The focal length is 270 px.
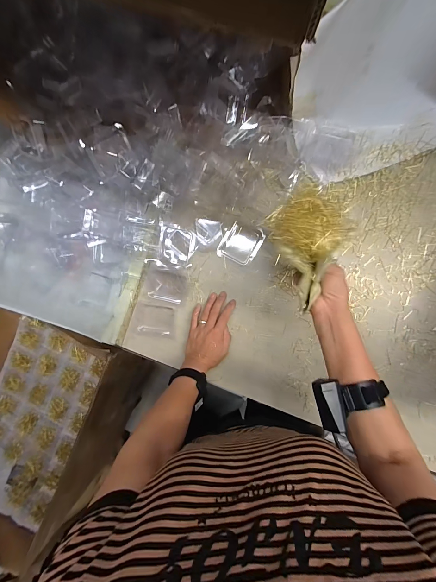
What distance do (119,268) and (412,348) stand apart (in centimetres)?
63.1

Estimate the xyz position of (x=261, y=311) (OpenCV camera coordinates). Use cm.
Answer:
(9.2, 4.4, 57.4)

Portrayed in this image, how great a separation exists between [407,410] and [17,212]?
0.919m

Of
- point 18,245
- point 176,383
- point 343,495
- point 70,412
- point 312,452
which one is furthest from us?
point 70,412

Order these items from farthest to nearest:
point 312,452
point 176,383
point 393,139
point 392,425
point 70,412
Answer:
point 70,412 > point 393,139 > point 176,383 > point 392,425 > point 312,452

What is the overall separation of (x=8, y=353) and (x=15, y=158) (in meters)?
0.507

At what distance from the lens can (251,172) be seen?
1.786ft

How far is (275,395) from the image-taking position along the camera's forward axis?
578 millimetres

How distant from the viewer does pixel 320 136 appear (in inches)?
21.28

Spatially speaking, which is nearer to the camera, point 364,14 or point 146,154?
point 364,14

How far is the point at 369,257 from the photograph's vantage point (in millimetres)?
552

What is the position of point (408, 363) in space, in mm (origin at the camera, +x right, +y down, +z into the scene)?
(388, 147, 550)

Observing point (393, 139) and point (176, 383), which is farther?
point (393, 139)

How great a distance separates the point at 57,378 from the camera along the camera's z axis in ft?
2.365

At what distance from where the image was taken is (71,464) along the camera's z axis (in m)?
0.656

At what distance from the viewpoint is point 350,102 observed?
503mm

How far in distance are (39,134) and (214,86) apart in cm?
33.2

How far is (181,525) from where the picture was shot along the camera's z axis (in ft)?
0.728

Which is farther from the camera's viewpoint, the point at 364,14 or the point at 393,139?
the point at 393,139

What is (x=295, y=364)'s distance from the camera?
0.573 metres

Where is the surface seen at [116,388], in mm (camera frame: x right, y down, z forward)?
(-287, 276, 766)

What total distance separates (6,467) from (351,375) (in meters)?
0.916

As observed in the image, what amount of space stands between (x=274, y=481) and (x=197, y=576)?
95 mm
